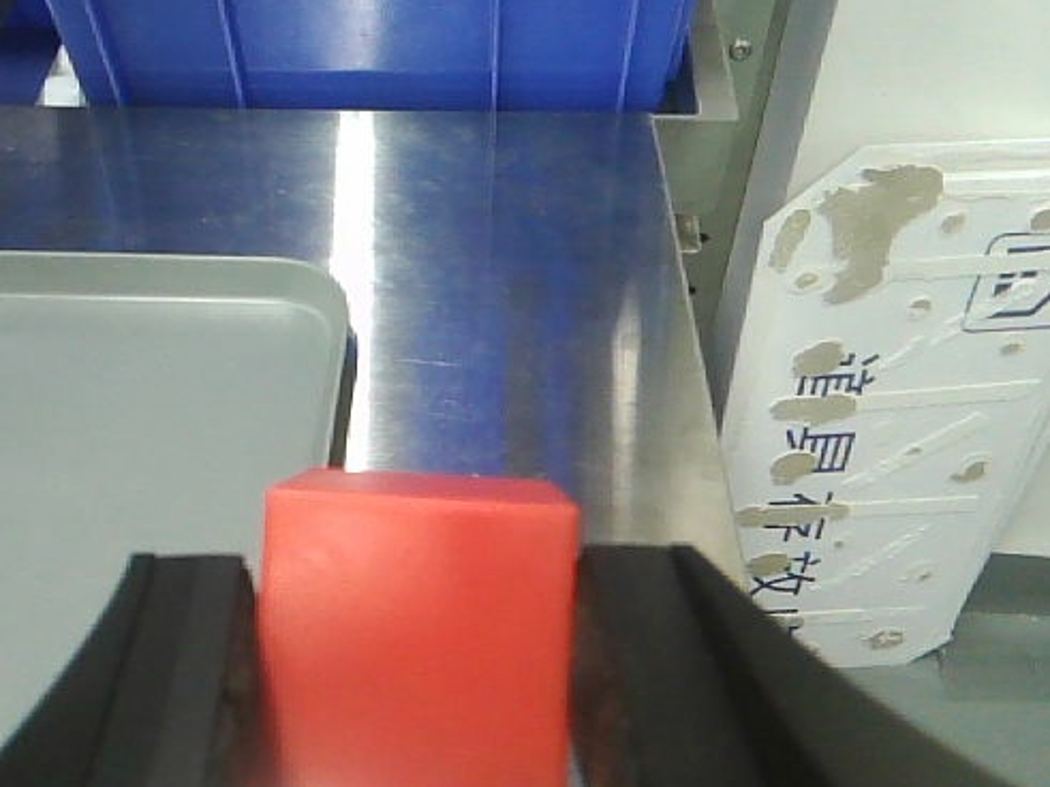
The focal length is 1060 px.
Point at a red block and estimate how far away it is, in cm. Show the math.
Location: (418, 589)
Edge pixels: (260, 642), (569, 656)
Span in the image = √((569 - 260)² + (656 - 642)²) = 309 px
Real span ≈ 3.1 cm
Distance = focal length · real span / span in the image = 1060 · 3.1 / 309 = 10.6 cm
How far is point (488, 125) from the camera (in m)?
0.548
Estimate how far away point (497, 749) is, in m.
0.105
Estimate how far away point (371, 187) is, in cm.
51.0
